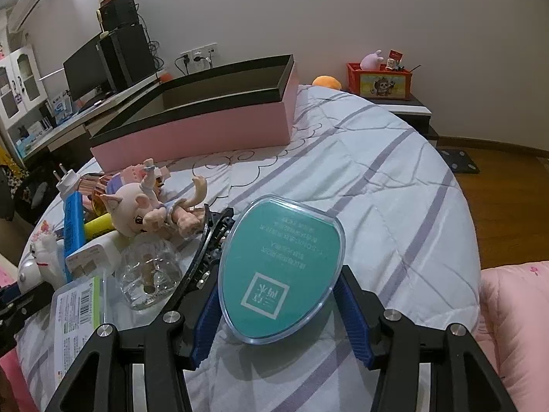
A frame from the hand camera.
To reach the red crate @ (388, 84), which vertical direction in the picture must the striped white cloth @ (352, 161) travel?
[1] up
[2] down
[1]
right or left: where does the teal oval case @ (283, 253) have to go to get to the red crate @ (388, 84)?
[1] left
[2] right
[2]
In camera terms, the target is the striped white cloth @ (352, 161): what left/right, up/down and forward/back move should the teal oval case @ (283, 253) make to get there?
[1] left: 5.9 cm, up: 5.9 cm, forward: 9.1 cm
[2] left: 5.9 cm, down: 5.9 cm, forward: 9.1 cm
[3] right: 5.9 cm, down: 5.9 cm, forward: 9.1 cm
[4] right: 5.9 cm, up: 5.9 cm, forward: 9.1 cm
[4]
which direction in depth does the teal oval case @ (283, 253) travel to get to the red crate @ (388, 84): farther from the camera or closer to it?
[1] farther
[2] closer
[1]
